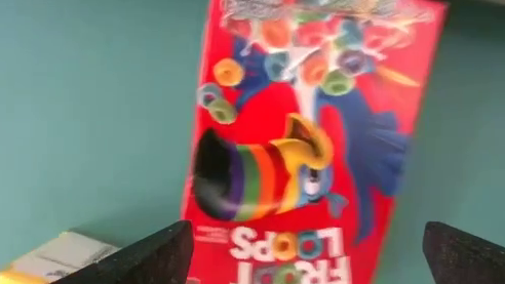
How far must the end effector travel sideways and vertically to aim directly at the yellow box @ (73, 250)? Left: 9.7 cm; down: 2.1 cm.
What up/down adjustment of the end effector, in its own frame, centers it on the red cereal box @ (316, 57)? Up: 5.5 cm.
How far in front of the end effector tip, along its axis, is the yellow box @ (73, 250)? 2.2 cm.
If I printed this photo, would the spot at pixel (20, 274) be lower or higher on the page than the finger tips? Lower.
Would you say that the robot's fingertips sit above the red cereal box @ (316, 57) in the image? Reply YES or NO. NO.
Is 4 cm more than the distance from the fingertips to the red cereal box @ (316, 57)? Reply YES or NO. NO.
